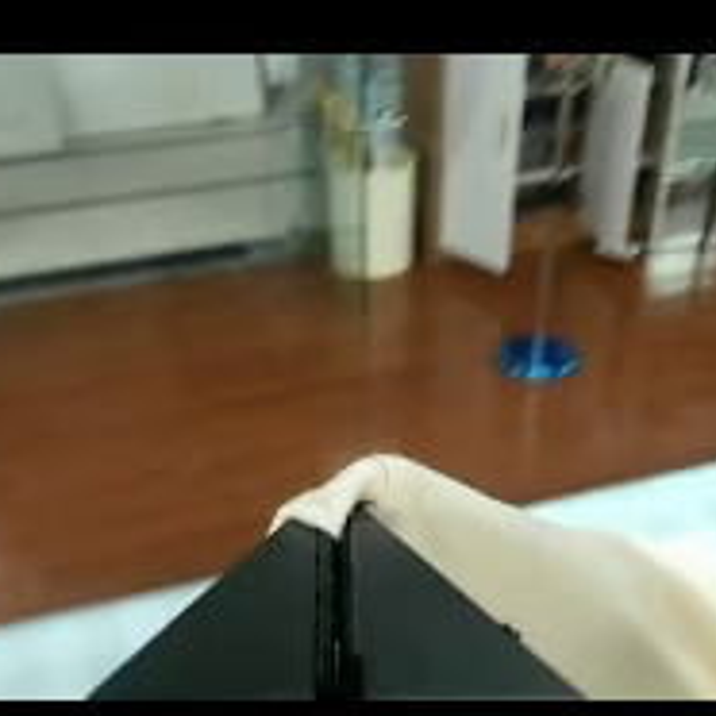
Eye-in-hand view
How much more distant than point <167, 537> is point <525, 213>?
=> 91 cm.
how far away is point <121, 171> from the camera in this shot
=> 207 cm.
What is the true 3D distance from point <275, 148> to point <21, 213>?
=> 59 cm.
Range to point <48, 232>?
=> 208 cm.
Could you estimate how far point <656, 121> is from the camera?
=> 222 cm.
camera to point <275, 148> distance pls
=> 216 cm.
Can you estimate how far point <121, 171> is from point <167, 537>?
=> 101 cm.
